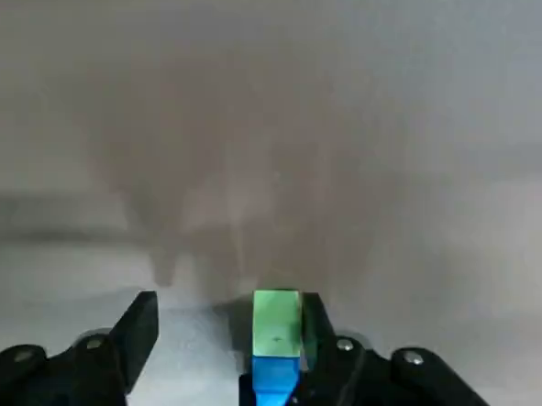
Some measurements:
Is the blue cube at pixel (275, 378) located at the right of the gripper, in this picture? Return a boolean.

true

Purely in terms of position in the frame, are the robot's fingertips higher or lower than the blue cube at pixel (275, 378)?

higher

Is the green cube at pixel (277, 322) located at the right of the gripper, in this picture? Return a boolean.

true

